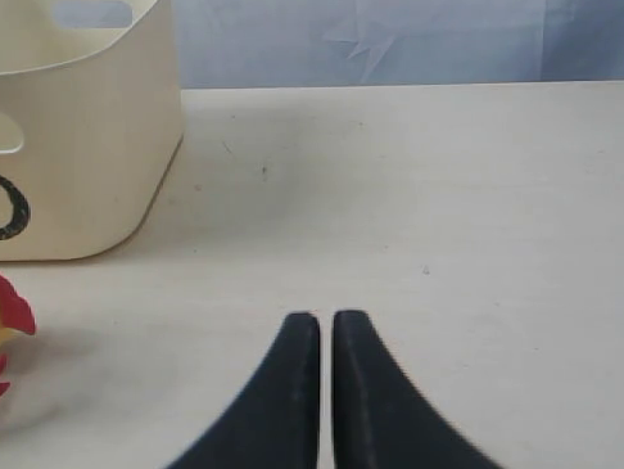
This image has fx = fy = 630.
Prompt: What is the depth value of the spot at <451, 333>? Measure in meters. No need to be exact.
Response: About 0.37 meters

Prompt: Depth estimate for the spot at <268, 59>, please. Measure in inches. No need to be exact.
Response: About 31 inches

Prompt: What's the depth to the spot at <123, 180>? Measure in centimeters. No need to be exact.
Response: About 44 centimeters

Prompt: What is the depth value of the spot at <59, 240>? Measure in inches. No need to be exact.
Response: About 17 inches

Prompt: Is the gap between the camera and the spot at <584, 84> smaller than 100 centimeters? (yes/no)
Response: Yes

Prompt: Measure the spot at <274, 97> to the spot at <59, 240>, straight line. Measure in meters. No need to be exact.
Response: About 0.30 meters

